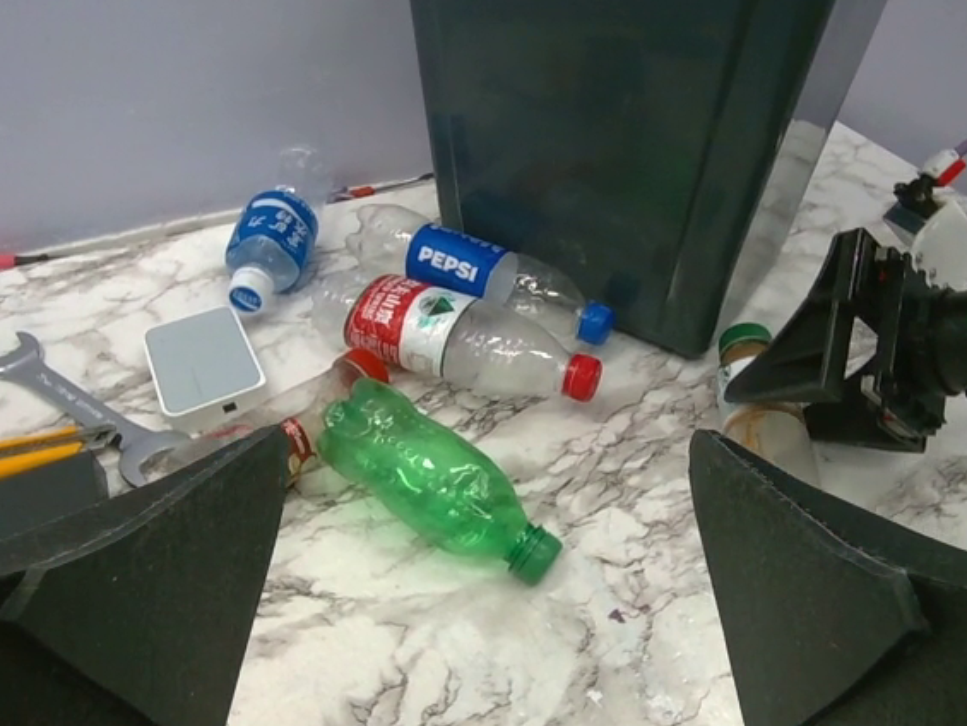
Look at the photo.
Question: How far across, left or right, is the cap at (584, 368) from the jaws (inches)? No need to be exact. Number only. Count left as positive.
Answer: -2

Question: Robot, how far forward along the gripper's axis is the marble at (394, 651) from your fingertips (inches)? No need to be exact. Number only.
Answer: 1

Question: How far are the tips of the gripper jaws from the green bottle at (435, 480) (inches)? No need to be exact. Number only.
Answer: 9

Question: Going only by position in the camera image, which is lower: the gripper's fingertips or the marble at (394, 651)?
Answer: the marble at (394, 651)

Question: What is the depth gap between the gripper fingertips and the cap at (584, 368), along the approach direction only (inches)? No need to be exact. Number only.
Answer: 8

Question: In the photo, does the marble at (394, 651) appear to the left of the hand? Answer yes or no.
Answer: yes

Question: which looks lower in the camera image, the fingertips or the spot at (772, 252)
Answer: the fingertips

